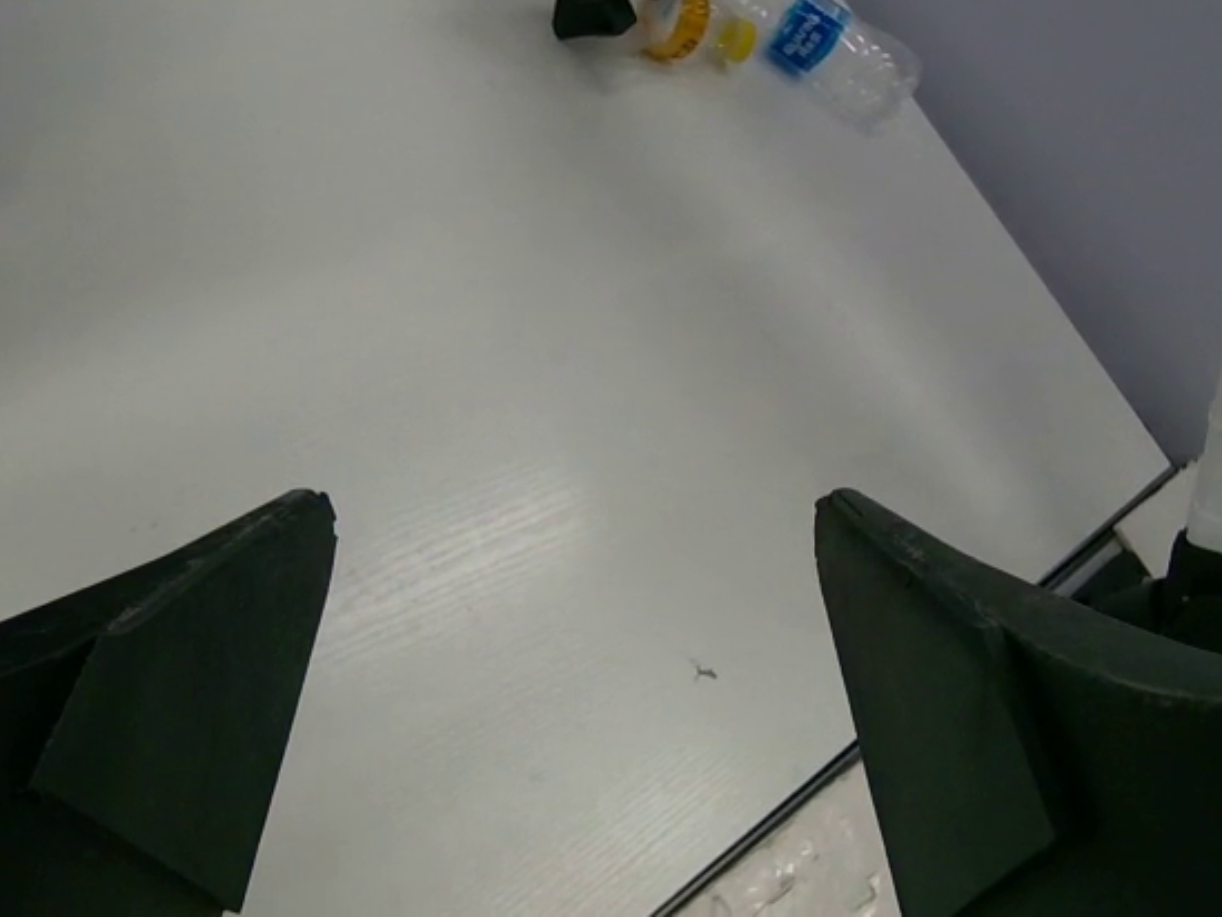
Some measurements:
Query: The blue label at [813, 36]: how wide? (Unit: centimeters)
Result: 4.9
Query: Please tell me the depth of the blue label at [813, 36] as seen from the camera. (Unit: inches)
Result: 27.7
